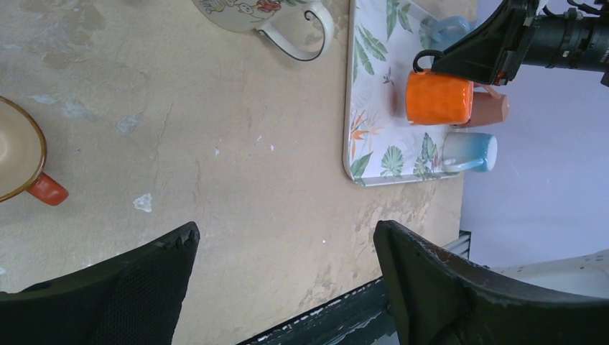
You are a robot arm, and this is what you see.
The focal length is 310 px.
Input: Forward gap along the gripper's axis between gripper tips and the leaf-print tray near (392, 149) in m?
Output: around 0.315 meters
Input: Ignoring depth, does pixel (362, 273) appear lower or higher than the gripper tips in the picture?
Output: lower
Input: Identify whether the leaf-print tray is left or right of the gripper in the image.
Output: right
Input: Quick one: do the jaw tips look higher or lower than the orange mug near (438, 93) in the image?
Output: lower
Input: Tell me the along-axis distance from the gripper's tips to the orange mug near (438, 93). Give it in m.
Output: around 0.304 meters
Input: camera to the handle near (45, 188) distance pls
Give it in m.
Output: around 0.190 meters
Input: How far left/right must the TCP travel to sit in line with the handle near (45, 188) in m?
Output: left: 0.156 meters
